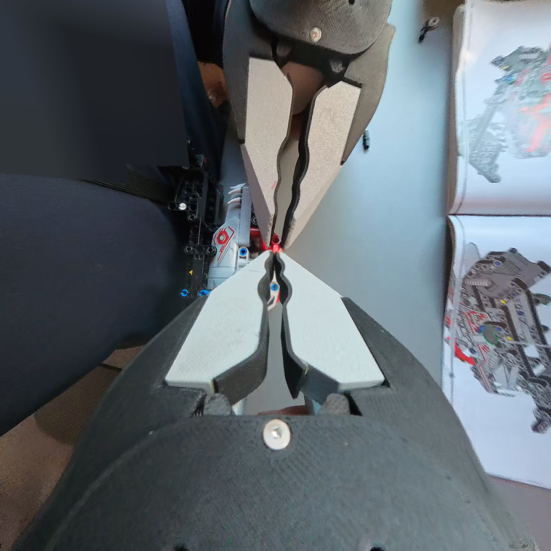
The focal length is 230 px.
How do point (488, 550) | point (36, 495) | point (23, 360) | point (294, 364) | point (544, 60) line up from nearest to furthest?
point (488, 550), point (294, 364), point (23, 360), point (544, 60), point (36, 495)

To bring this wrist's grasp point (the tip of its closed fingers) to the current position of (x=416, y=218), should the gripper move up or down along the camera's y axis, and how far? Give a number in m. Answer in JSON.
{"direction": "up", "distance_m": 0.035}

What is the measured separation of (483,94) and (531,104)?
35 mm

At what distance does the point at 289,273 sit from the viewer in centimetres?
11.1

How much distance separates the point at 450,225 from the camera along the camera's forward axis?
0.185 metres

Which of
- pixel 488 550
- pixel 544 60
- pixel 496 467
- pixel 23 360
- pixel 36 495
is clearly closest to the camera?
pixel 488 550

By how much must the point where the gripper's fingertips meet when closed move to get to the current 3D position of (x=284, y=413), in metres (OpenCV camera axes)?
(0.008, 0.133, 0.046)

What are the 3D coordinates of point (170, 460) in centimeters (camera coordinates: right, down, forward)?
(-2.1, 3.7, 4.6)

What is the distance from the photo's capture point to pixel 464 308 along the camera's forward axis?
0.177m

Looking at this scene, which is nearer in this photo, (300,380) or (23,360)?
(300,380)

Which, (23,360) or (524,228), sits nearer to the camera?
(23,360)

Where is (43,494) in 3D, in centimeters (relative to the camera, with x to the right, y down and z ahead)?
(-102.9, 97.0, 102.5)

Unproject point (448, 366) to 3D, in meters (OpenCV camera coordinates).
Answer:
(0.133, 0.070, 0.177)

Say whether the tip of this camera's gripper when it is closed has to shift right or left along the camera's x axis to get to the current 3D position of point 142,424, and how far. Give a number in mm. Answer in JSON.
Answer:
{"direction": "left", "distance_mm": 31}

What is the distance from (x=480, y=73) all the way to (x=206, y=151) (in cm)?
24.6

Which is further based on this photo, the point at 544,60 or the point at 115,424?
the point at 544,60

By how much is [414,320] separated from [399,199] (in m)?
0.106

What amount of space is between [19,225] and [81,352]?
7.6cm

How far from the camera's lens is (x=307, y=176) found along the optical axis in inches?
5.59

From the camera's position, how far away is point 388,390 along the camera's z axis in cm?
6.2

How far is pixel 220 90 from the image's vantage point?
97.7cm

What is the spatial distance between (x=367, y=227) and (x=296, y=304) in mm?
148

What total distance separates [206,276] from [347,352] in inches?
4.84

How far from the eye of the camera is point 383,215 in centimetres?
20.6

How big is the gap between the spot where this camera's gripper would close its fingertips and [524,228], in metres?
0.185

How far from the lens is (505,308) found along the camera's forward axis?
169 millimetres

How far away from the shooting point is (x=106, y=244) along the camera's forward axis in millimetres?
136
